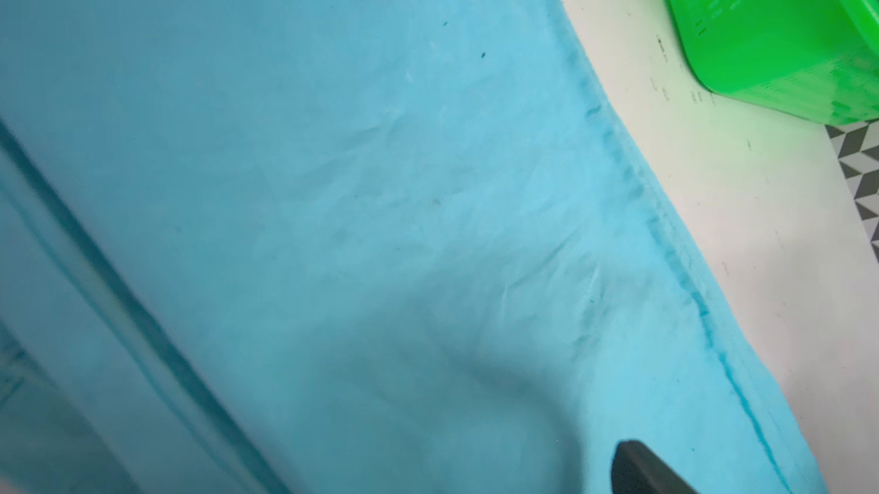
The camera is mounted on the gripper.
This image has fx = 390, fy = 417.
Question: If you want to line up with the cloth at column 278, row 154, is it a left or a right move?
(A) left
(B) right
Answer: A

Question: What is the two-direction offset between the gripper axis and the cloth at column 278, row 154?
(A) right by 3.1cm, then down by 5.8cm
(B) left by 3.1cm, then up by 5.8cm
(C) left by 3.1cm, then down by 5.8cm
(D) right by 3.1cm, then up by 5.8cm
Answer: B

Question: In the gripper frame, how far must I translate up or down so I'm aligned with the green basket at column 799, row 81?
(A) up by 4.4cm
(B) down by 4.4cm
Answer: A

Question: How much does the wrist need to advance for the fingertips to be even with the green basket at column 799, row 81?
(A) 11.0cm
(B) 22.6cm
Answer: B

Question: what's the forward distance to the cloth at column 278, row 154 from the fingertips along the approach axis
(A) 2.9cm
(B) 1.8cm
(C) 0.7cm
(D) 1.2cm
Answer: A

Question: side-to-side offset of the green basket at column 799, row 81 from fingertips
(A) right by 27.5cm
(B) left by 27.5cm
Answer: A

